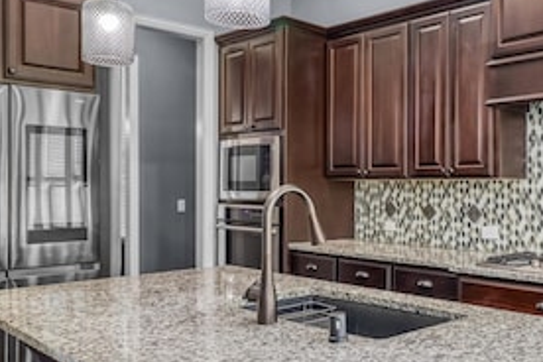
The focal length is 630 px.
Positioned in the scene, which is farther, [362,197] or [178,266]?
[178,266]

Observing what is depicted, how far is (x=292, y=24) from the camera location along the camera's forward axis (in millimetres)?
4153

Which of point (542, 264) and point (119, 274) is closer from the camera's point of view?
point (542, 264)

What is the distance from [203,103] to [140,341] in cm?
334

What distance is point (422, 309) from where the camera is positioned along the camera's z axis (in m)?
1.87

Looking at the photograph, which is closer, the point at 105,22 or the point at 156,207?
the point at 105,22

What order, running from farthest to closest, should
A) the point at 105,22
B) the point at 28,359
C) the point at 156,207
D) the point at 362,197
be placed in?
the point at 156,207, the point at 362,197, the point at 28,359, the point at 105,22

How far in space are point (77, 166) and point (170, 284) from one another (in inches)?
56.0

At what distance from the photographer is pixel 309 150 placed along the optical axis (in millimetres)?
4229

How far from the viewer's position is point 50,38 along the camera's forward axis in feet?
11.9

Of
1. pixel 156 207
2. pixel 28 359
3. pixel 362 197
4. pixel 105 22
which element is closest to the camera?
pixel 105 22

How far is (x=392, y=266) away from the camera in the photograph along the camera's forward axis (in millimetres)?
3383

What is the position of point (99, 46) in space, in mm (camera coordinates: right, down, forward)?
(-632, -508, 2553)

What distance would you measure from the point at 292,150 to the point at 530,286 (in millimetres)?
1873

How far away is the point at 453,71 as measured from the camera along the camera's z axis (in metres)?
3.46

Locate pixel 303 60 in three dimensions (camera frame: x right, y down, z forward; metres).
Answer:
(0.23, -0.79, 4.21)

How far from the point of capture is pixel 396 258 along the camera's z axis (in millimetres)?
3362

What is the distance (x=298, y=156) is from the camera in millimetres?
4150

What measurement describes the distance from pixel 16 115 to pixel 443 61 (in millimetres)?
2276

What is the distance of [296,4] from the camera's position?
16.7ft

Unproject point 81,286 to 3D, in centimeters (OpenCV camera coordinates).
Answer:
(-68, 39, 247)

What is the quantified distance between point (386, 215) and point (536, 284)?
166 cm

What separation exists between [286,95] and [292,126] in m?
0.20
